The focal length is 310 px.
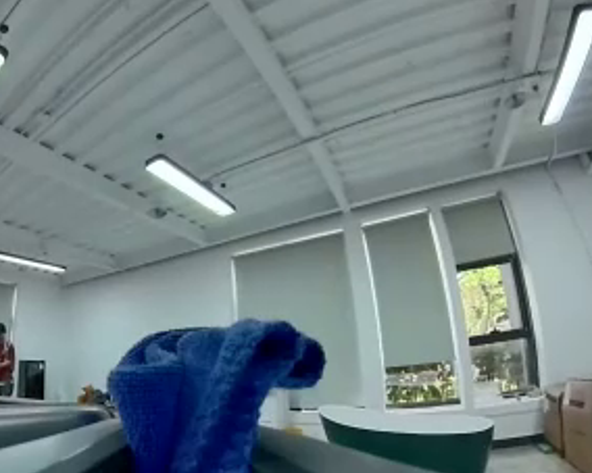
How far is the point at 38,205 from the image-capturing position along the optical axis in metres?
2.81

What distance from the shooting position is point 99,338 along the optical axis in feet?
14.31

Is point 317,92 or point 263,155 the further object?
point 263,155

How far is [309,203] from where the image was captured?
156.46 inches

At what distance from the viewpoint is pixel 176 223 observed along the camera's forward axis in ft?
12.11

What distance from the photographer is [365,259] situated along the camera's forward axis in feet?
12.75

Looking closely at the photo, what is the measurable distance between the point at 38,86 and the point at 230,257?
3146mm

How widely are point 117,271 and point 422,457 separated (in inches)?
192.24

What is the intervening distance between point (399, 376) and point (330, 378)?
76.6 centimetres

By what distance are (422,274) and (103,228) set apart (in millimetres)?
4022

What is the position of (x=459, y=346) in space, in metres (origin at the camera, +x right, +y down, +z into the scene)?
(1.782, 1.100, 3.321)

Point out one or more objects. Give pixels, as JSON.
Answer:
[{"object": "blue cloth", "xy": [192, 424]}]

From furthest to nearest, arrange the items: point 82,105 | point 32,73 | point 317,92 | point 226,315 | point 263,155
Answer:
point 226,315 > point 263,155 > point 317,92 > point 82,105 > point 32,73

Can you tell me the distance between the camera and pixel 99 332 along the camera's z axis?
4.41m

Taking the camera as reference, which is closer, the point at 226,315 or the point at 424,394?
the point at 424,394

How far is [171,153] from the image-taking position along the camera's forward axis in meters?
2.64

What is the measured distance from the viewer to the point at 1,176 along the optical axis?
2.18m

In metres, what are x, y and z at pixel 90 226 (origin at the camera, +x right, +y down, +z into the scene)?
(-2.670, -0.186, 3.581)
